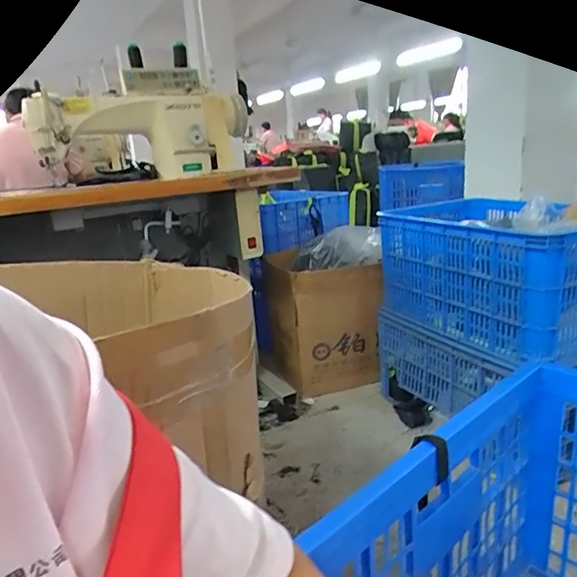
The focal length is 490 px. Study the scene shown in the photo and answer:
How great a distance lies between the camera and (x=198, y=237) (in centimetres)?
159.8

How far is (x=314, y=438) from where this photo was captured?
1.432m

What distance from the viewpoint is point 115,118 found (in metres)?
1.360

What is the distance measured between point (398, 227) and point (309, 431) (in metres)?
0.653

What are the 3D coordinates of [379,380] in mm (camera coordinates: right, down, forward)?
(302, 304, 1626)

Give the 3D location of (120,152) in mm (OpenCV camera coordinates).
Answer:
(-929, -753, 2716)

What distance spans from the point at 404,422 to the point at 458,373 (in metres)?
0.280

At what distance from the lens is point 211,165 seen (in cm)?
137.8

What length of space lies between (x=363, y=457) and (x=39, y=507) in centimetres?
125.1

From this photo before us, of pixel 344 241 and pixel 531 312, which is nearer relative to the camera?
pixel 531 312

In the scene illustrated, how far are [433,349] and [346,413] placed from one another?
0.359 m

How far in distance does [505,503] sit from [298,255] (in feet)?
3.467

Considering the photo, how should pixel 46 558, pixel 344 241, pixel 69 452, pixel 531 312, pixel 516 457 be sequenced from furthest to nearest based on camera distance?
pixel 344 241 > pixel 531 312 > pixel 516 457 > pixel 69 452 > pixel 46 558

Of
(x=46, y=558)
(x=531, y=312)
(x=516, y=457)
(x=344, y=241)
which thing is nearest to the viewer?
(x=46, y=558)

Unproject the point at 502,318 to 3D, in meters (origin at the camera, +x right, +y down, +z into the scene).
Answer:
(0.478, 0.066, 1.096)

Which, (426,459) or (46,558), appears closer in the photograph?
(46,558)

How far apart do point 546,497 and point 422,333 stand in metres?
0.552

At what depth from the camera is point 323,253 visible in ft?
5.591

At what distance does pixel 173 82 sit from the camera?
4.639 ft

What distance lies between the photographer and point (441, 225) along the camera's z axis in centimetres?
121.0

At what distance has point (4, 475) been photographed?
0.167 meters

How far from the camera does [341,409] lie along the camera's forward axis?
1.537 meters

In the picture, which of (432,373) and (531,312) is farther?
(432,373)
